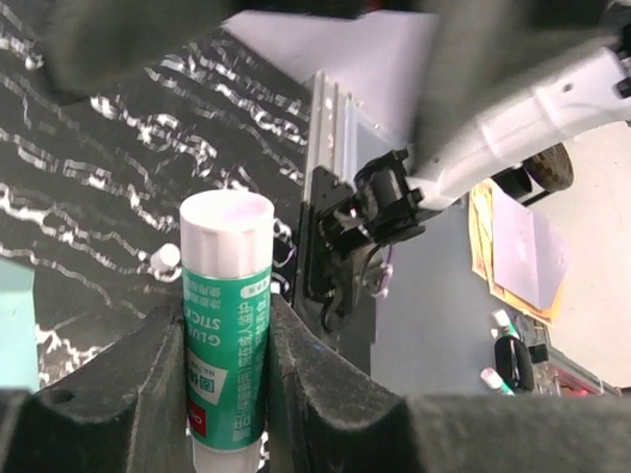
| true distance point (301, 414) to point (26, 310) | 364 mm |
| point (578, 267) depth estimate | 2567 mm |
| proximity winner point (466, 1) vs point (264, 177) | Point (466, 1) |
| point (343, 238) z distance from camera | 629 mm |
| point (301, 414) vs point (26, 310) farther | Point (26, 310) |
| depth to point (295, 454) | 73 mm |
